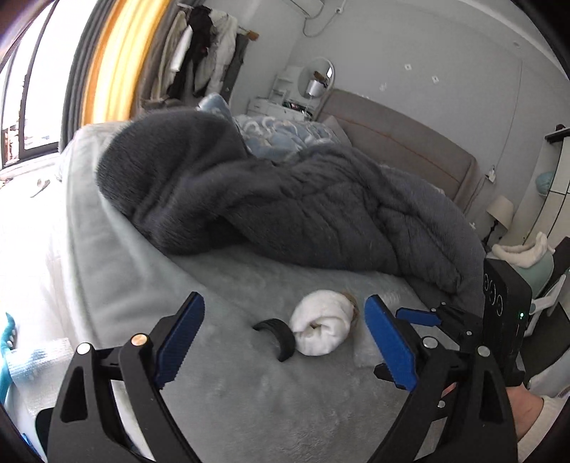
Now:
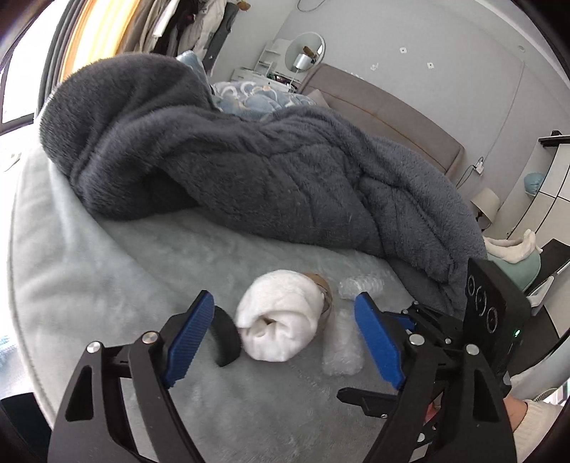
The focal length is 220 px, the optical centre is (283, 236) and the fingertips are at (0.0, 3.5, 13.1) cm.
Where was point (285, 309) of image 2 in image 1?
[329, 315]
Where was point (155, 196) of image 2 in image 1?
[213, 235]
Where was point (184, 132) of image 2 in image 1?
[244, 190]
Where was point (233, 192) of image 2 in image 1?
[280, 232]
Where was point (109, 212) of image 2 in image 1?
[177, 249]
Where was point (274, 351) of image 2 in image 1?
[321, 346]
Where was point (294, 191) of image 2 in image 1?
[325, 227]
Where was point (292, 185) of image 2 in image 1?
[323, 222]
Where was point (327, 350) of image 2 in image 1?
[356, 347]
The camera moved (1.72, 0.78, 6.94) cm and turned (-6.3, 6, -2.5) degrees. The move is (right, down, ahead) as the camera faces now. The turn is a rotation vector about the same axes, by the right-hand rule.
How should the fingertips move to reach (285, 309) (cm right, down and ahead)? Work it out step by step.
Same point in image 1: (329, 315)
Lens distortion: too large to triangulate
Depth ≈ 12.8 cm
Right of the camera ≈ 0.2 cm
Down from the camera ≈ 4.4 cm
Offset = (right, down, depth) − fingertips = (0.2, 4.4, 12.8) − (0.0, 3.5, 13.1) = (0.2, 0.9, -0.3) cm
Between the fingers? yes
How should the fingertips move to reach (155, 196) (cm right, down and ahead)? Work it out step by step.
Same point in image 1: (213, 235)
Lens distortion: too large to triangulate
Depth ≈ 19.9 cm
Right of the camera ≈ -13.4 cm
Down from the camera ≈ -4.2 cm
Offset = (right, down, depth) − fingertips = (-13.4, -4.2, 19.9) − (0.0, 3.5, 13.1) = (-13.4, -7.7, 6.8) cm
Between the fingers? no
